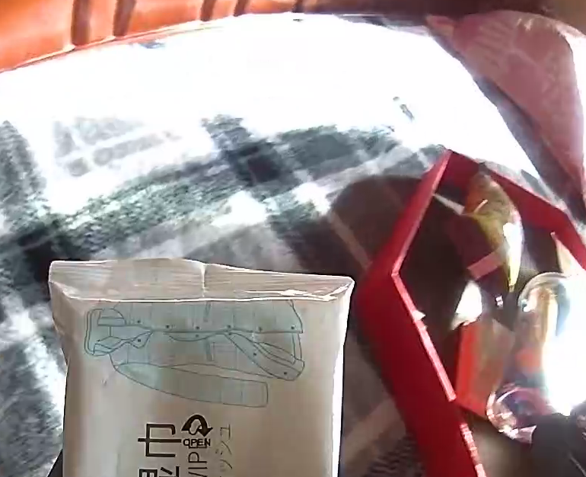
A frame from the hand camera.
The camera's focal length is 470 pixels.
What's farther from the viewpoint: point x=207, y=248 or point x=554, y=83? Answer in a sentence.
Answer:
The farther one is point x=554, y=83.
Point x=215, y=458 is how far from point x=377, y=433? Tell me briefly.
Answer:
Straight line: 26.0 centimetres.
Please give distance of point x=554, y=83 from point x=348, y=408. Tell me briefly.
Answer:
approx 66.4 centimetres
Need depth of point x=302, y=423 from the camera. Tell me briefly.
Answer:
Looks like 8.6 centimetres.
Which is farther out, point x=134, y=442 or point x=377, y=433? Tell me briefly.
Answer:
Probably point x=377, y=433.
